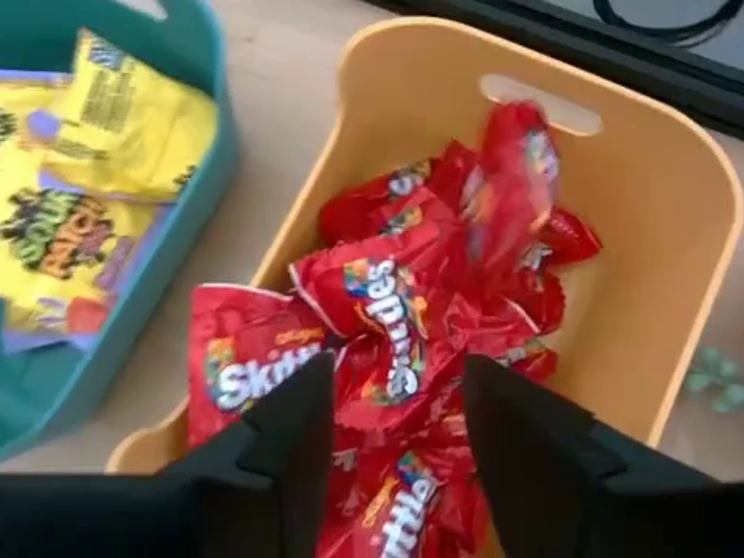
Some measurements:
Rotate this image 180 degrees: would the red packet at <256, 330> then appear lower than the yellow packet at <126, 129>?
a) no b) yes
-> a) no
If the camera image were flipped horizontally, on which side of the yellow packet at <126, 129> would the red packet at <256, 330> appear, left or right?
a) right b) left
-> b) left
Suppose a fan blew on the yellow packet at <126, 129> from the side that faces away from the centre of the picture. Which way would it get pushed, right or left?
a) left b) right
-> b) right
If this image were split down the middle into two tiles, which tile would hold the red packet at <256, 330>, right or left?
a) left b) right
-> a) left
